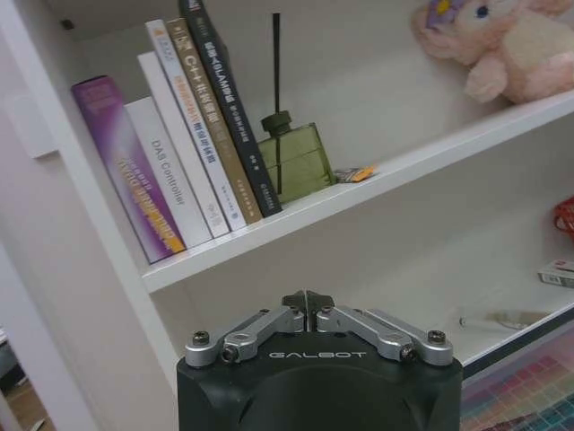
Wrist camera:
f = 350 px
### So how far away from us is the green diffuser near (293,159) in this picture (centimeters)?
48.5

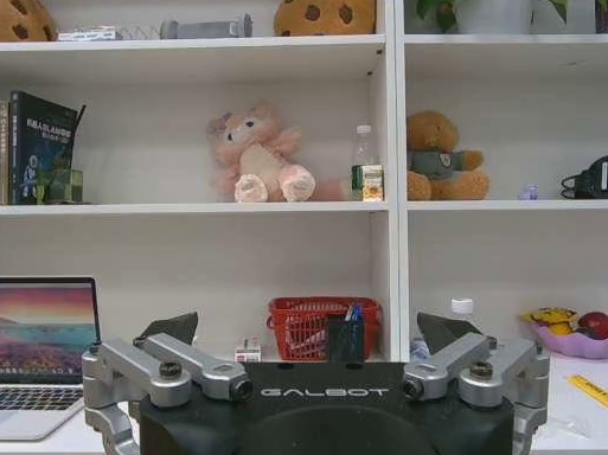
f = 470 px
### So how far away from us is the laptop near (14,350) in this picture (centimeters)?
81.9

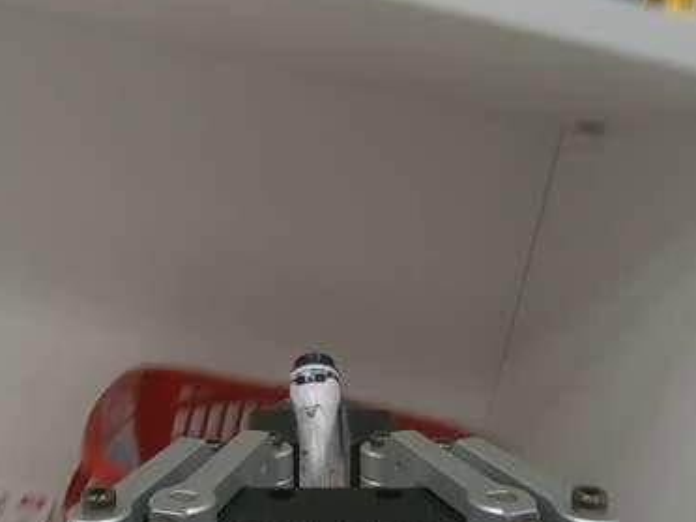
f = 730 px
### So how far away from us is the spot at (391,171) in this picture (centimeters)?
49.4

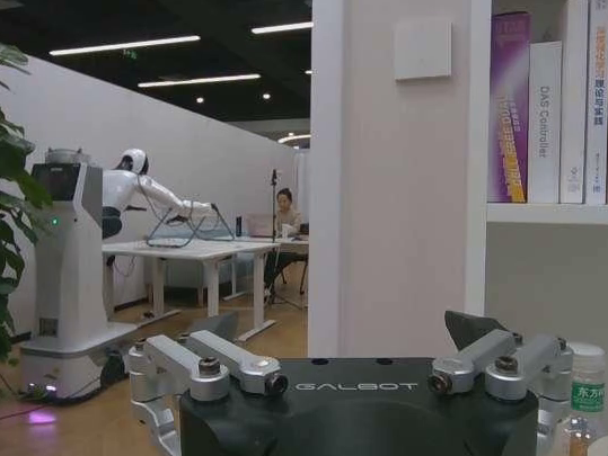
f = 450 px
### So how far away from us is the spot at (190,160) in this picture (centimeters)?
508.0

